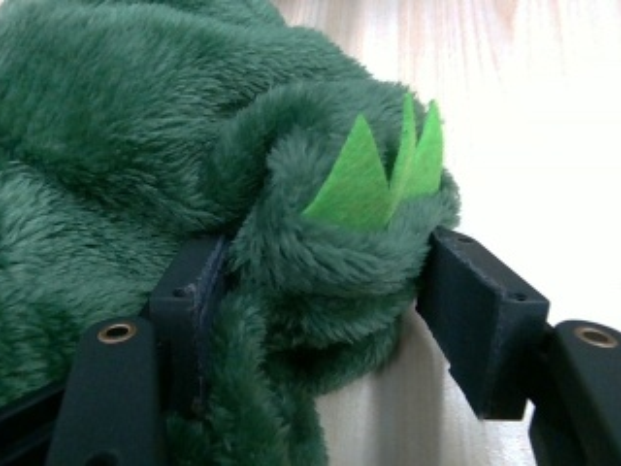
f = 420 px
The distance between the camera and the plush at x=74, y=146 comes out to 87 mm.
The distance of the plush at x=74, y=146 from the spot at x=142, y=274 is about 31 mm.
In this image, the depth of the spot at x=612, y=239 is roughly 120 mm.
